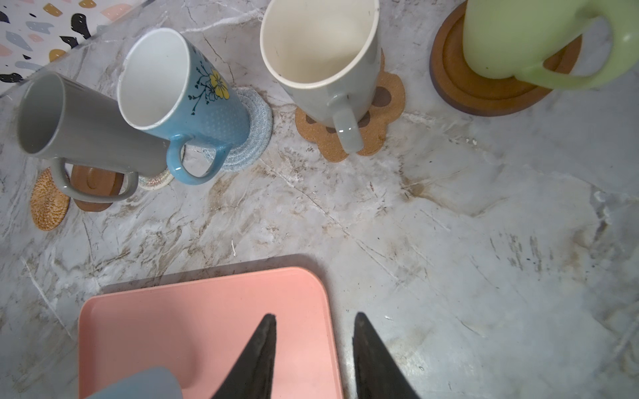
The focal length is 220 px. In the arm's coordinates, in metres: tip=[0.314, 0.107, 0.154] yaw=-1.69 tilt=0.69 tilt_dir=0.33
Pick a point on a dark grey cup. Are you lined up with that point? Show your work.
Dark grey cup: pixel (74, 128)
Spot straight below the gripper: (359, 271)
Offset right in the picture ~ -0.247 m
Offset up in the picture ~ 0.131 m
Picture right, in the arm's axes = (cos(yaw), sin(yaw)) = (cos(-1.69), sin(-1.69)) = (-0.119, -0.993)
Picture up, in the arm's axes = (-sin(yaw), cos(yaw)) = (0.993, -0.119)
Move = offset right * picture right + offset up * picture up = -0.247 * (-0.119, -0.993) + 0.131 * (0.993, -0.119) = (0.159, 0.230) m
Target = tip + move = (0.314, 0.107) + (0.159, 0.230) = (0.473, 0.337) m
Length of the move = sqrt(0.159**2 + 0.230**2) = 0.280 m
Lined up (within 0.02 m)? 0.280 >= 0.02, so no
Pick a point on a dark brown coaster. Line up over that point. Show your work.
Dark brown coaster: pixel (98, 182)
Spot straight below the gripper: (359, 271)
Offset right in the picture ~ -0.405 m
Offset up in the picture ~ 0.114 m
Picture right, in the arm's axes = (cos(yaw), sin(yaw)) = (cos(-1.69), sin(-1.69)) = (-0.119, -0.993)
Picture up, in the arm's axes = (-sin(yaw), cos(yaw)) = (0.993, -0.119)
Move = offset right * picture right + offset up * picture up = -0.405 * (-0.119, -0.993) + 0.114 * (0.993, -0.119) = (0.161, 0.389) m
Target = tip + move = (0.314, 0.107) + (0.161, 0.389) = (0.475, 0.496) m
Length of the move = sqrt(0.161**2 + 0.389**2) = 0.421 m
Lined up before the move (within 0.02 m)? 0.421 >= 0.02, so no
